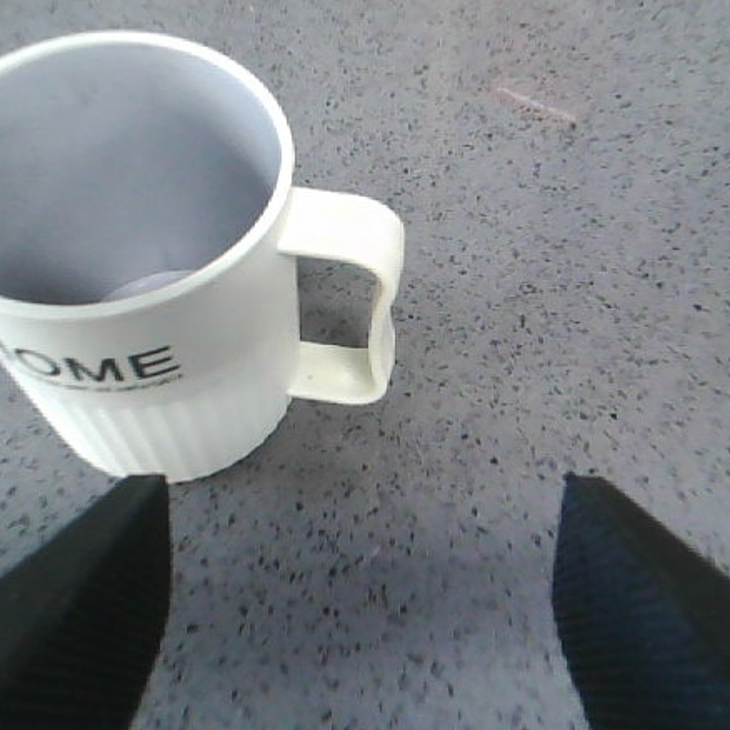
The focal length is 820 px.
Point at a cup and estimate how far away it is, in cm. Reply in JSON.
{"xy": [95, 199], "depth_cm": 23.6}
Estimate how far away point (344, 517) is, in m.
0.234
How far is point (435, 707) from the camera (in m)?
0.208
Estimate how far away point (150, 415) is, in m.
0.195
